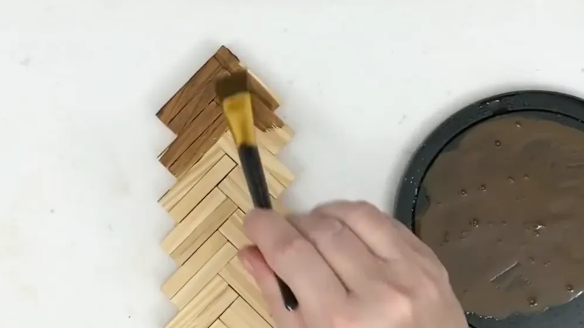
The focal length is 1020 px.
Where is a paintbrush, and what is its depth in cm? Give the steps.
Position in the image: (249, 149)
Edges: (229, 76), (289, 309)
Apparent size = sqrt((289 - 229)**2 + (309 - 76)**2) = 241 px
Actual size ~ 11.0 cm
Distance from the camera = focal length * actual size / apparent size = 1020 * 11.0 / 241 = 46.6 cm
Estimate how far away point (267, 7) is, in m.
0.549
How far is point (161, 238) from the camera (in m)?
0.540
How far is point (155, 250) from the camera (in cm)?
54.0
